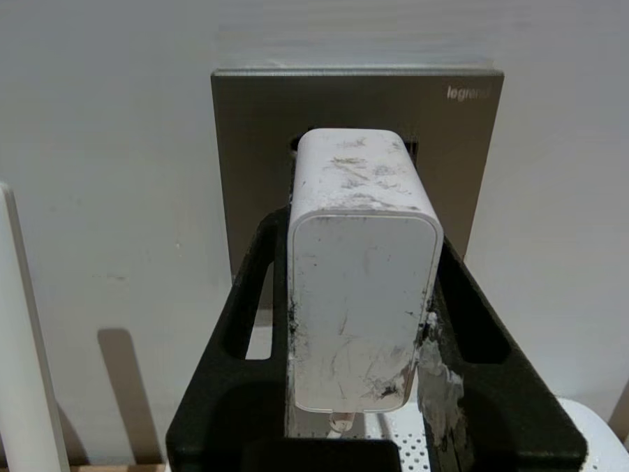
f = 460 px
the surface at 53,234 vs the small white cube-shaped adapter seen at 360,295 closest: small white cube-shaped adapter seen at 360,295
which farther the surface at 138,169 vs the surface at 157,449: surface at 157,449
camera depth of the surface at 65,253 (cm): 16.9
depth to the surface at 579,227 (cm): 17.7
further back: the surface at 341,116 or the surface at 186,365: surface at 186,365
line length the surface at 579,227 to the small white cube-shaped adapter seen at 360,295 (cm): 14.1
